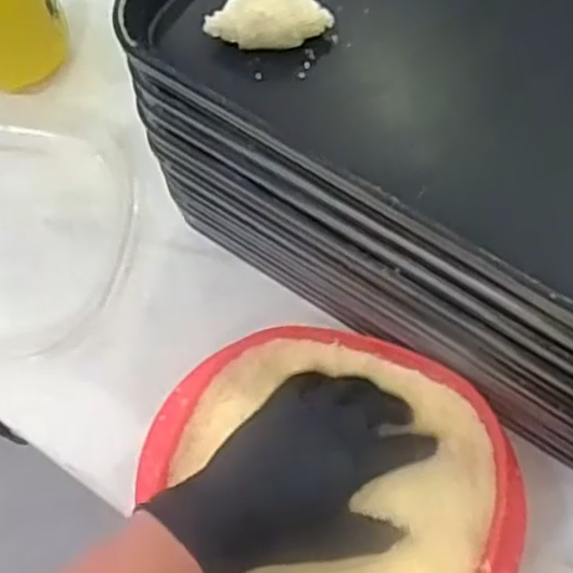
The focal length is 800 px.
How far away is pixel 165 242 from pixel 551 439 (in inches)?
13.36

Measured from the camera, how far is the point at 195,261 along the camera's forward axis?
2.150ft

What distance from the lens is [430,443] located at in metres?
0.512

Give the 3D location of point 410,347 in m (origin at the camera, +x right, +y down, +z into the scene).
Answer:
(0.084, 0.041, 0.533)

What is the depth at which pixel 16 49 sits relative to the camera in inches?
26.79

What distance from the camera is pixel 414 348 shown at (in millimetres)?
531

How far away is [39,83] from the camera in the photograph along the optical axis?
0.716 m

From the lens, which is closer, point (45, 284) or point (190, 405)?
point (190, 405)

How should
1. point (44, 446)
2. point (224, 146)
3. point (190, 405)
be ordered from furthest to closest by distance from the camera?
point (44, 446), point (190, 405), point (224, 146)

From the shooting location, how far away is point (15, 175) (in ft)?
2.234

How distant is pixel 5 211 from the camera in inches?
26.35

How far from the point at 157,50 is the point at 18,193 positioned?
25.2 cm

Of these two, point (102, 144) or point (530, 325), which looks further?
point (102, 144)

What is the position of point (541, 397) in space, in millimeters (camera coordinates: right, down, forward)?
(154, 67, 476)

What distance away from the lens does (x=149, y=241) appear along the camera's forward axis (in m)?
0.664

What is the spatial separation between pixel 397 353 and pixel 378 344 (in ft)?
0.046

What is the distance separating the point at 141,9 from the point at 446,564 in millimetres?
376

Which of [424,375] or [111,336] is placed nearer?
[424,375]

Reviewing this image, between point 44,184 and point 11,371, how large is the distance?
16.2 centimetres

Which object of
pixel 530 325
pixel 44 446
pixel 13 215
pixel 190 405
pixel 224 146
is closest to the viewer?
pixel 530 325

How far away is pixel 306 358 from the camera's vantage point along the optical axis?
546mm

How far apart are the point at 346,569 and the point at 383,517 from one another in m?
0.041

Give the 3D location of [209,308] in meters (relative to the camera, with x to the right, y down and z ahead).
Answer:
(-0.061, 0.018, 0.641)
